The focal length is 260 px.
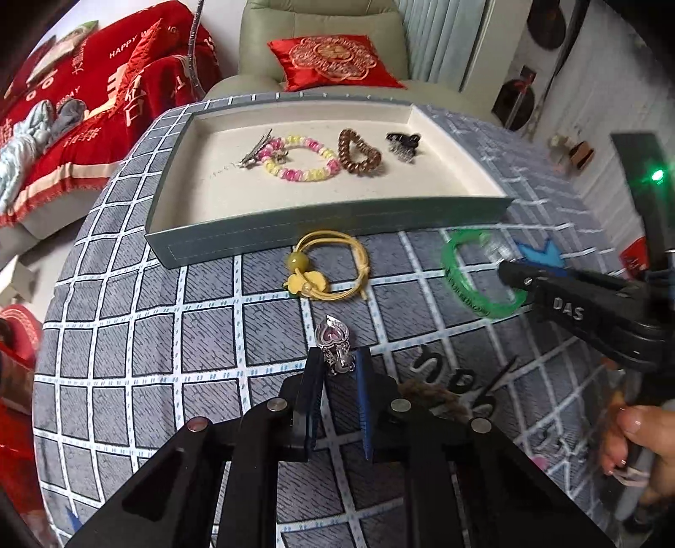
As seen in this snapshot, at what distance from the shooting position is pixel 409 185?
220mm

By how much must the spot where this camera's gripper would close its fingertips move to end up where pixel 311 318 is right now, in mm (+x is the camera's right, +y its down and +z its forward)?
(-16, -18, 15)

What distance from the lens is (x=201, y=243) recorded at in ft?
0.456

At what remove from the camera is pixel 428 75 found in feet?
2.925

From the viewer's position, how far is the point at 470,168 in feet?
0.759

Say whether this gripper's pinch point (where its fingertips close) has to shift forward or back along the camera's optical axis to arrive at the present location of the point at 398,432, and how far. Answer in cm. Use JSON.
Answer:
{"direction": "back", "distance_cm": 6.2}

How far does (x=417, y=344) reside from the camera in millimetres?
144

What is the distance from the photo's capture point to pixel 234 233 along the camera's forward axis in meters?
0.142

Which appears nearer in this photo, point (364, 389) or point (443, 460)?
point (443, 460)

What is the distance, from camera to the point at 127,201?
180mm

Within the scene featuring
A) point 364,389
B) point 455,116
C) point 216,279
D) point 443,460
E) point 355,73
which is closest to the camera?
point 443,460

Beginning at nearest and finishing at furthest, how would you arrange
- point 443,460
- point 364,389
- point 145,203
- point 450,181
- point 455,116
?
1. point 443,460
2. point 364,389
3. point 145,203
4. point 450,181
5. point 455,116

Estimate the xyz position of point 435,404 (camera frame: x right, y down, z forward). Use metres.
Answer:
(0.052, 0.064, 0.126)

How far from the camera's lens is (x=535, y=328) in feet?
0.529

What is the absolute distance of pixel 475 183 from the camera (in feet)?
0.758

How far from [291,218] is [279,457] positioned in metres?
0.123

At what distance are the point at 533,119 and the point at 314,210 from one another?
2.452 metres

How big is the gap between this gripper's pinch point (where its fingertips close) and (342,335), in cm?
1.3

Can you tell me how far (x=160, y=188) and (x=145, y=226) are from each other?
1.78 inches

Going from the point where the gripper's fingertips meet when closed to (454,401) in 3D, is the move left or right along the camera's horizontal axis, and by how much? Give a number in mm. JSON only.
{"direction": "right", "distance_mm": 64}

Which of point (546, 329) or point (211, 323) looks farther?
point (546, 329)

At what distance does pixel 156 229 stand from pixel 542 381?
284mm

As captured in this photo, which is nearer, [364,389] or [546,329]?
[364,389]

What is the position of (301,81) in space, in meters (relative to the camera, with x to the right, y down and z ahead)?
(-0.125, -0.654, 0.623)

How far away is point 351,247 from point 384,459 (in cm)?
13.5

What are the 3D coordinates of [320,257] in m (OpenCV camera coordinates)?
(-0.013, -0.020, 0.167)

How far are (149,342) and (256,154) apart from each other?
0.599ft
